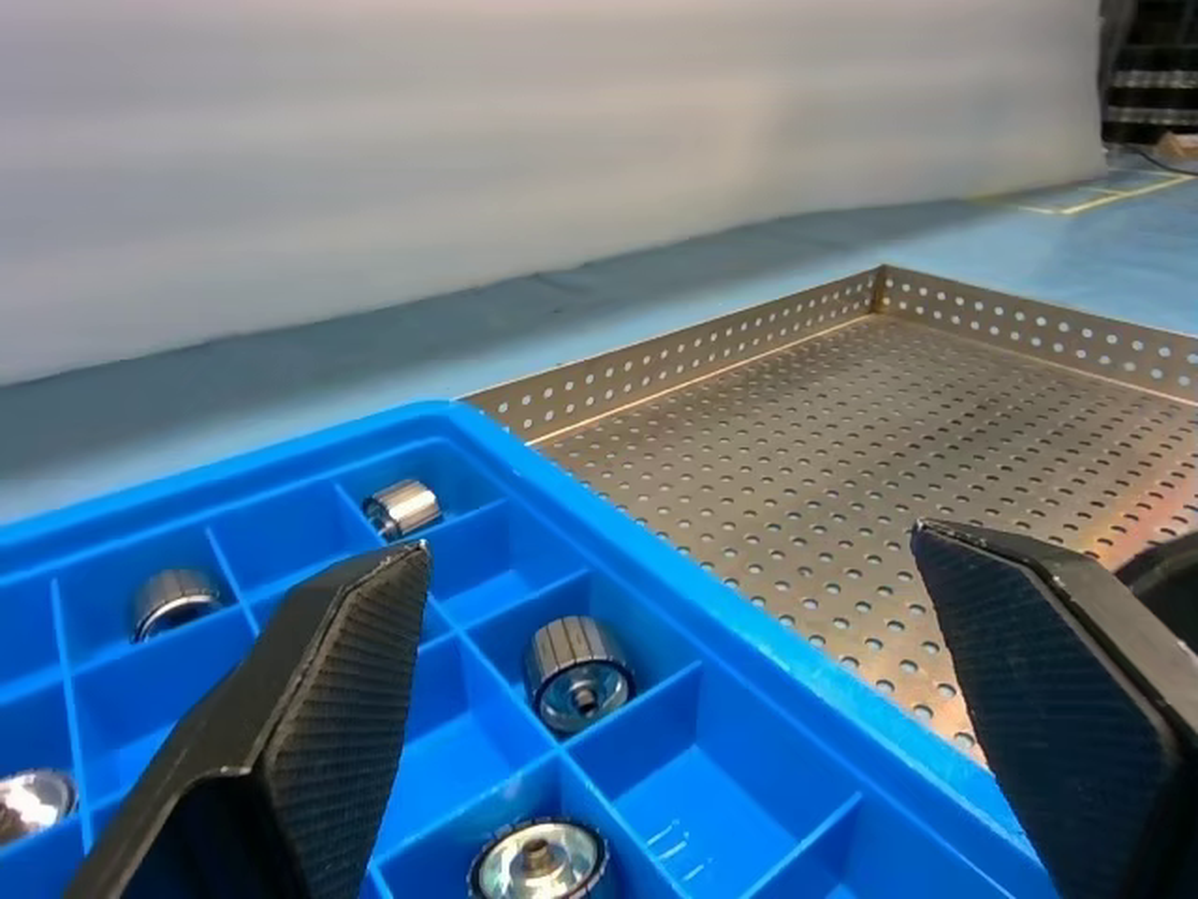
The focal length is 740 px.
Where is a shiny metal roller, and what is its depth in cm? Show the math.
Location: (401, 506)
Endpoints: (371, 523), (433, 492)
Apparent span = √((433 − 371)² + (523 − 492)²) = 69 px
True span ≈ 2.8 cm
Distance = focal length × true span / apparent span = 740 × 2.8 / 69 = 30.0 cm
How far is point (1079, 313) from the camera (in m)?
0.48
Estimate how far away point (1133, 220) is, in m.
0.87
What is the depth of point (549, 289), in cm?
65.3
